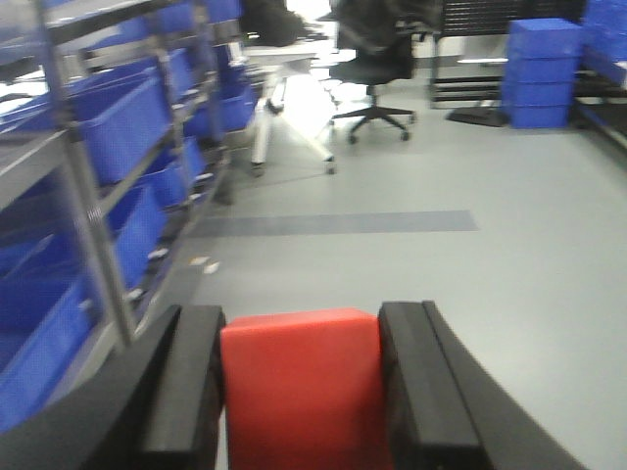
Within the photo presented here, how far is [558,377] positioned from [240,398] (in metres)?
1.600

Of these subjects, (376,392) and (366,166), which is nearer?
(376,392)

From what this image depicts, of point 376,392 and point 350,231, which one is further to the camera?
point 350,231

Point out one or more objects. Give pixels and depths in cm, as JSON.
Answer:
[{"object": "red cube", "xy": [299, 391], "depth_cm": 9.6}]

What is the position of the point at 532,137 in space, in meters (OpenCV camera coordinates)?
(1.441, -0.480, 3.044)

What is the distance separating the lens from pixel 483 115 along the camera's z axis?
3.399 meters

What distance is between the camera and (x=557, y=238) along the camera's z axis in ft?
6.760

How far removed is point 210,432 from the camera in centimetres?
8.5

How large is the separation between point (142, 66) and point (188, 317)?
223.8 cm

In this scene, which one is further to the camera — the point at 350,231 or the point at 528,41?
the point at 528,41

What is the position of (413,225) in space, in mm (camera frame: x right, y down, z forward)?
(517, 53, 2232)

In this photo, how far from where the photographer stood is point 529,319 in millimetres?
1648

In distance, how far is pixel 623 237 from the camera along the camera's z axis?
6.635 feet

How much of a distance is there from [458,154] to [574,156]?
0.619 m

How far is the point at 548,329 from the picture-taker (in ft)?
5.261

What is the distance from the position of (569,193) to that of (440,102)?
1672mm

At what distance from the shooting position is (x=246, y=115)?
8.400ft

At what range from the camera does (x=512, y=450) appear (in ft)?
0.215
